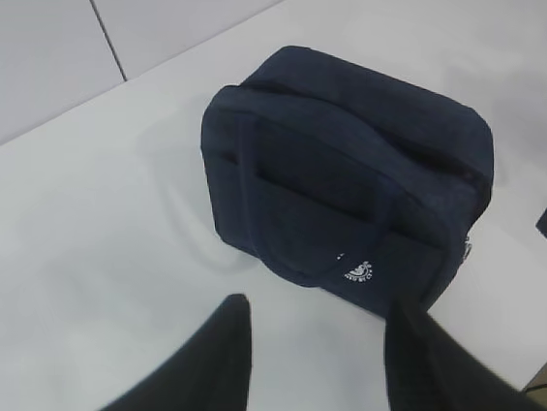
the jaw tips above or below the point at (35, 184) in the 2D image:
below
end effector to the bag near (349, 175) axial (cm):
23.1
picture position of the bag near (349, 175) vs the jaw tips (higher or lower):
higher
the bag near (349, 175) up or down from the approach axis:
down
